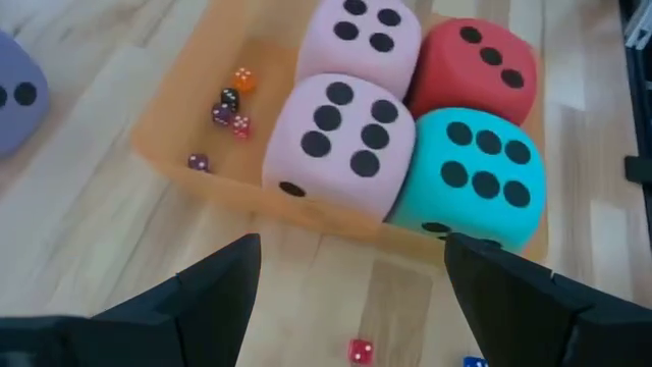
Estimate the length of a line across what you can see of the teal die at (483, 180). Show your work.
Actual size ≈ 8.0 cm
Edge pixels: (412, 161), (544, 198)
Size in pixels = √((544 - 412)² + (198 - 161)²) = 137 px
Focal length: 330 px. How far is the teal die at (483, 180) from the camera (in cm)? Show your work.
Distance from the camera = focal length · actual size / size in pixels = 330 · 8.0 / 137 = 19.3 cm
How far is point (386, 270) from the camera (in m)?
0.24
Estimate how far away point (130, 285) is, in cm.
21.7
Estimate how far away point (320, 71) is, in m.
0.22
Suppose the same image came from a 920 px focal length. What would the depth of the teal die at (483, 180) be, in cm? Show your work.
Distance from the camera = focal length · actual size / size in pixels = 920 · 8.0 / 137 = 53.7 cm
